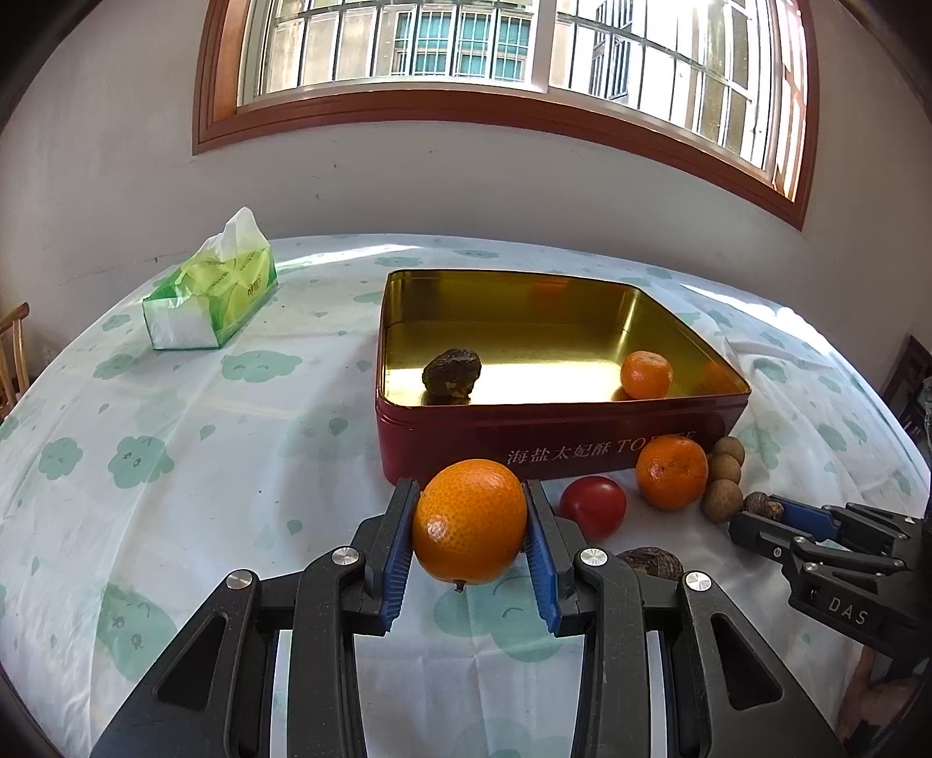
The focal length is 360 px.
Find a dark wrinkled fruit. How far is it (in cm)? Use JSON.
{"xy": [451, 375], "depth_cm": 21.1}
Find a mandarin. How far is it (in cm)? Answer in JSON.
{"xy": [645, 372], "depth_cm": 23.0}
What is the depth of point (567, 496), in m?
0.151
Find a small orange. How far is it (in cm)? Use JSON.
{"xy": [470, 514], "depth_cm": 9.3}
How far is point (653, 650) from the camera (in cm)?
10.8
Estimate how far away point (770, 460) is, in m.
0.201
